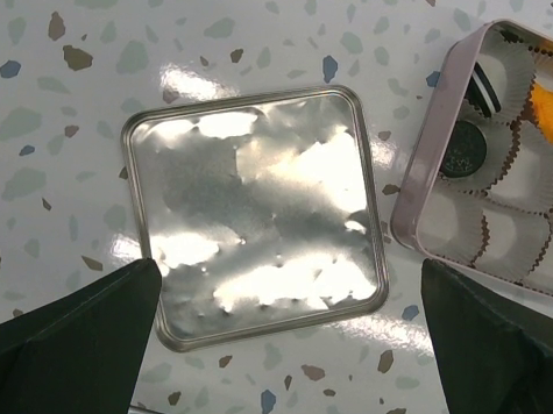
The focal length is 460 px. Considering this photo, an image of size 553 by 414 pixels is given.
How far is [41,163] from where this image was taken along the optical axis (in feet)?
1.151

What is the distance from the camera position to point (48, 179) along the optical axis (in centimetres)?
35.2

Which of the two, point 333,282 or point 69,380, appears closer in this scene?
point 69,380

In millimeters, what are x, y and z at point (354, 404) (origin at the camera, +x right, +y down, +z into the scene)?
(65, 164, 377)

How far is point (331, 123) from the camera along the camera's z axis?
0.359 metres

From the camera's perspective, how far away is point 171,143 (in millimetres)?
354

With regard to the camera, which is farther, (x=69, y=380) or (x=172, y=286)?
(x=172, y=286)

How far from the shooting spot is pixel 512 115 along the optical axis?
336mm

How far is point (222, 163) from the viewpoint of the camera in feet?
1.172

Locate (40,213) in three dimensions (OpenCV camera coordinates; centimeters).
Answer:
(-17.6, 0.5, 35.3)

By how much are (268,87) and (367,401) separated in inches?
10.65

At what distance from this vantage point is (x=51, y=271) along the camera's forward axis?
0.357 meters

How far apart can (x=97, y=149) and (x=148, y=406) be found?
204 millimetres

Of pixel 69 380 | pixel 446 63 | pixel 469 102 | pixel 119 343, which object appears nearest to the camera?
pixel 69 380

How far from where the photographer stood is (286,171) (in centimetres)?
36.0

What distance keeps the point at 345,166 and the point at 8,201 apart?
0.255 m

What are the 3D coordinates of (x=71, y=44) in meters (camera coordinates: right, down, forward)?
(-0.153, -0.121, 0.346)

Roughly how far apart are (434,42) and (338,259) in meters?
0.196

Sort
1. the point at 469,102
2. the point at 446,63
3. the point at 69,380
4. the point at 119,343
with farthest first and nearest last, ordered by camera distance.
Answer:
the point at 446,63 → the point at 469,102 → the point at 119,343 → the point at 69,380

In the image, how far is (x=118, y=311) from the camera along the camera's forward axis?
0.392 ft

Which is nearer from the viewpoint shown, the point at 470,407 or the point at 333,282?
the point at 470,407

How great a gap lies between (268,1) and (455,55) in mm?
154

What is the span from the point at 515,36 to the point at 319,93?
156mm
